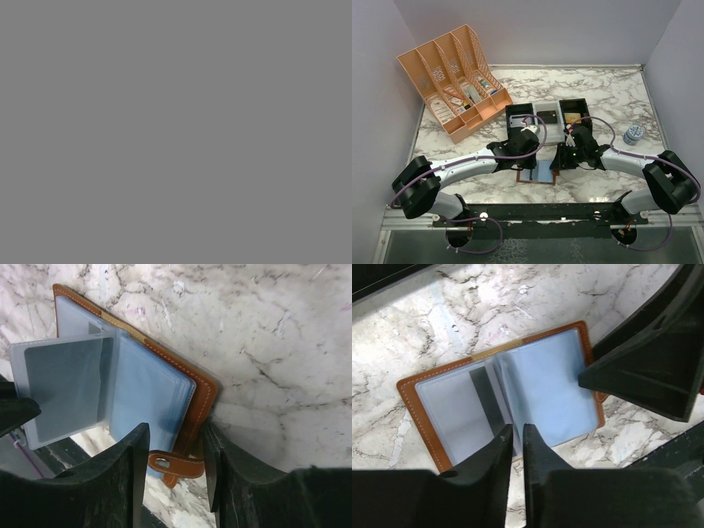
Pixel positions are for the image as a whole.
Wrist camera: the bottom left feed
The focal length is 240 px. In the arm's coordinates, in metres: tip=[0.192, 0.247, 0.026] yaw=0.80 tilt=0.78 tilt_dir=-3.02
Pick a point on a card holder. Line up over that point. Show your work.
Card holder: pixel (154, 381)
Spot straight below the gripper: (177, 427)
Error right in the image ≈ -0.019 m
Error up in the image ≈ 0.025 m
Image right, in the arm's axes = (cos(yaw), sin(yaw)) = (cos(0.80), sin(0.80)) = (0.697, 0.717)
Image up, in the arm's axes = (-sin(yaw), cos(yaw)) = (-0.717, 0.697)
Move = error right × image right + error up × image up = -0.019 × (0.697, 0.717) + 0.025 × (-0.717, 0.697) = (-0.031, 0.004) m
Goal = tip + move = (0.192, 0.247) + (-0.031, 0.004) = (0.161, 0.251) m
Distance to move = √((-0.031)² + 0.004²) = 0.031 m
Lined up to begin with (within 0.02 m)? 0.031 ≥ 0.02, so no
